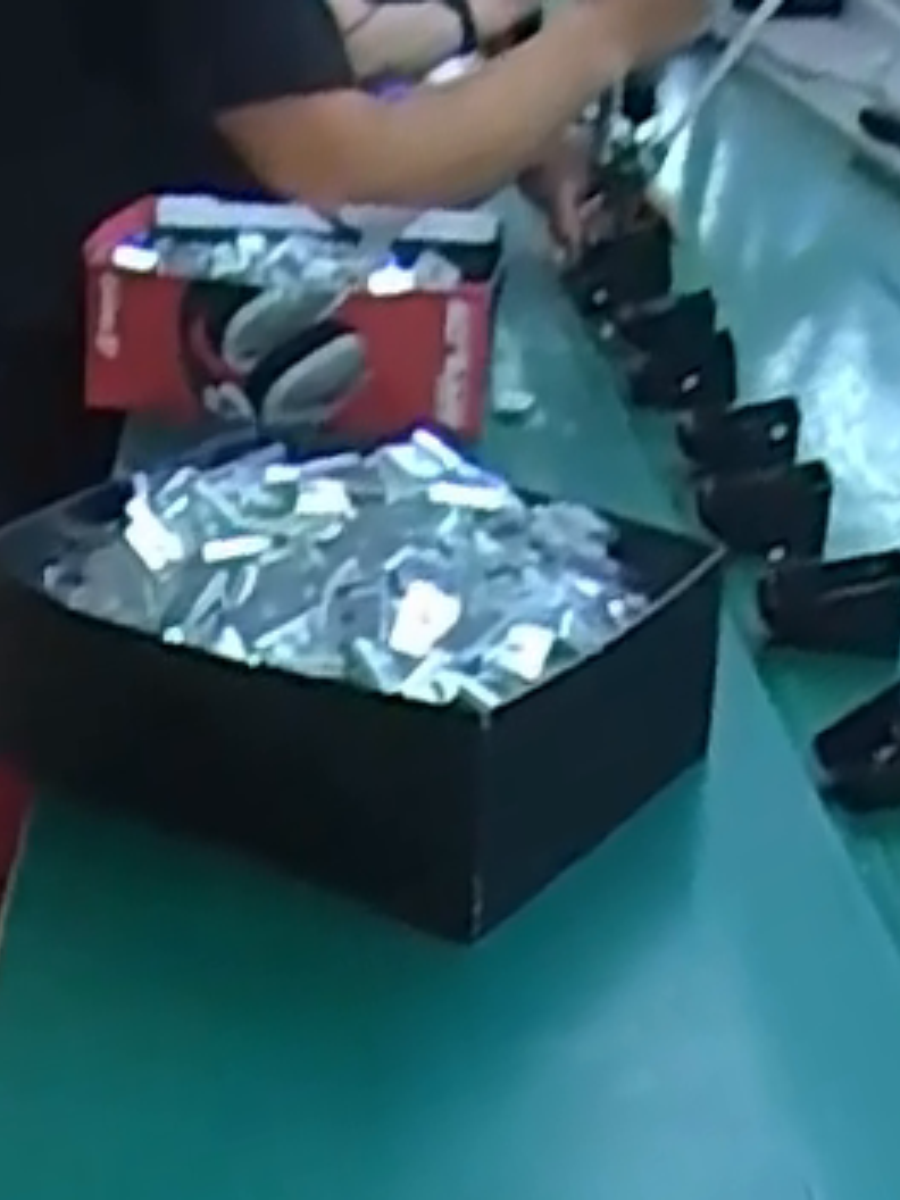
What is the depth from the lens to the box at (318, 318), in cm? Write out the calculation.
Edges: (86, 300), (495, 321)
Real span across the view ≈ 25.3 cm
Span in pixels = sqrt((495 - 86)^2 + (321 - 300)^2) = 410 px
Focal length ≈ 1990 px
Distance from the camera = focal length * real span / span in pixels = 1990 * 25.3 / 410 = 122.8 cm
